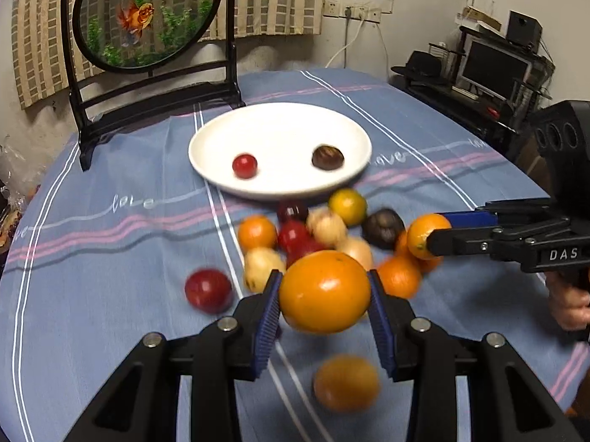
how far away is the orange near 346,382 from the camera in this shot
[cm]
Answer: 13.6 cm
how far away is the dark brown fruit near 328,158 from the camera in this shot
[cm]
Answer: 32.7 cm
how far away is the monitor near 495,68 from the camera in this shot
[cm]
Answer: 108.0 cm
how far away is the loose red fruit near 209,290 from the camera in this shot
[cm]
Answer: 17.7 cm
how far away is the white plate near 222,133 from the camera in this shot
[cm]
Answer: 37.8 cm
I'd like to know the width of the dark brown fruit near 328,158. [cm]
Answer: 4.2 cm
